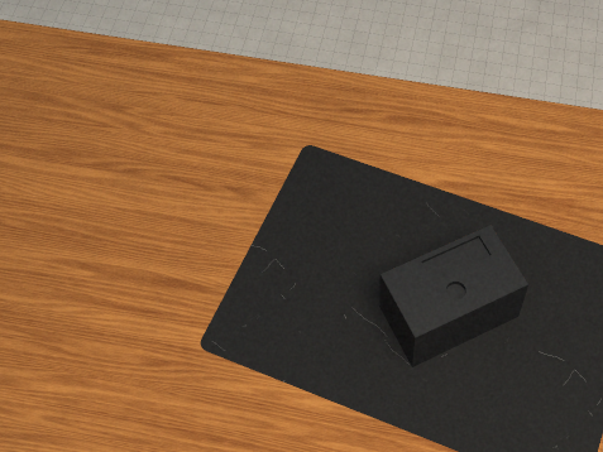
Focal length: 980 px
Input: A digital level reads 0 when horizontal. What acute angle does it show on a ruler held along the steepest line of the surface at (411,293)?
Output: About 0 degrees
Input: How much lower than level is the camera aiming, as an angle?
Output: About 61 degrees
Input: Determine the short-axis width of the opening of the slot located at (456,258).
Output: About 2.4 centimeters
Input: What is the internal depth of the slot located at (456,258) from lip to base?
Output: About 0.5 centimeters
